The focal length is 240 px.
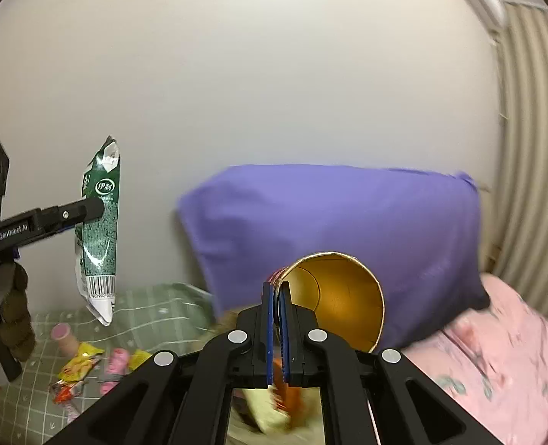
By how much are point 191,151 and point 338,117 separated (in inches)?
12.73

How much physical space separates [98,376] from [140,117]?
19.04 inches

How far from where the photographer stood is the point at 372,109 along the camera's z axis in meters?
0.50

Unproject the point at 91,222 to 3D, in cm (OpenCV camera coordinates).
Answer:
(-15.0, -0.2, 15.2)

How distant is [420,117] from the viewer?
584 mm

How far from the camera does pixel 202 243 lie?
40.0 cm

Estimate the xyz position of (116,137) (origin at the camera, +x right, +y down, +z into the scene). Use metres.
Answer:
(-0.273, -0.151, 0.324)

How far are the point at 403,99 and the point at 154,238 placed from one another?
0.72m

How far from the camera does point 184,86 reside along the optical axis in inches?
13.44

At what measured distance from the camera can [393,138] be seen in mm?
564

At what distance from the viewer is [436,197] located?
570 mm

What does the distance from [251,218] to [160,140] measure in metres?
0.21

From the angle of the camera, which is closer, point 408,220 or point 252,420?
point 252,420

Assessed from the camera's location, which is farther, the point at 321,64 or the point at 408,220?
the point at 408,220

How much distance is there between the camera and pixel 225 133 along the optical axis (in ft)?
1.31

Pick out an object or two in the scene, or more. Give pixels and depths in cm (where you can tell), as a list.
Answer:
- purple pillow (349, 234): 41.6 cm
- pink quilt (502, 363)
- pink wrapper (116, 363): 29.8 cm
- green checked sheet (150, 302): 40.8 cm
- pink bottle (64, 337)

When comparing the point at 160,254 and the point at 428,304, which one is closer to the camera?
the point at 160,254

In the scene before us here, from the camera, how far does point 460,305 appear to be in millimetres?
653
